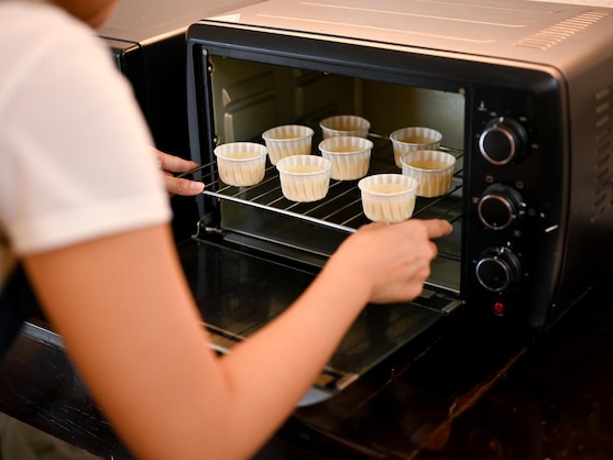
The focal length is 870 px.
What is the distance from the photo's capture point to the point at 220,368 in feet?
2.28

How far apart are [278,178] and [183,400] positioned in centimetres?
64

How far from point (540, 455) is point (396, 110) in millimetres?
637

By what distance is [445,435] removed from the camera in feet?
2.93

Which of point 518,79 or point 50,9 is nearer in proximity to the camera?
point 50,9

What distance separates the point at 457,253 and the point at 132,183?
1.92ft

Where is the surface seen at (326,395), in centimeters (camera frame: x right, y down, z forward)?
(2, 16, 82)

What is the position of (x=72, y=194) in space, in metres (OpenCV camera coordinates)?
(-0.16, -0.02, 0.58)

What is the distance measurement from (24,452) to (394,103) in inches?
45.3

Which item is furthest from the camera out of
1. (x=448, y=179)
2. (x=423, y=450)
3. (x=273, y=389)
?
(x=448, y=179)

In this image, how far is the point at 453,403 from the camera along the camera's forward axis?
942mm

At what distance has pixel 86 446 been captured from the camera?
115 centimetres

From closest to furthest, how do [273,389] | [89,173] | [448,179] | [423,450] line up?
[89,173]
[273,389]
[423,450]
[448,179]

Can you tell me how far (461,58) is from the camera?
3.05 ft

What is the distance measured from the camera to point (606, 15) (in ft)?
3.53

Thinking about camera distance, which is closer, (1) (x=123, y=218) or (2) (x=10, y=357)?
(1) (x=123, y=218)

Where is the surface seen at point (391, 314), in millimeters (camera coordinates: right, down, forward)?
(96, 95, 983)

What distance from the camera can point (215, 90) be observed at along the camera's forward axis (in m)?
1.17

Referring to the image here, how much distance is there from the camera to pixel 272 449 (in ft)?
3.03

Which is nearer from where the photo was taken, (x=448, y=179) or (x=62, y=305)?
(x=62, y=305)

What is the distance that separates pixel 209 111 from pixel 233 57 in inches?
3.8

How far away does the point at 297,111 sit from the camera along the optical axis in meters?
1.31

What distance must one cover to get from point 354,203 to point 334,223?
12 centimetres
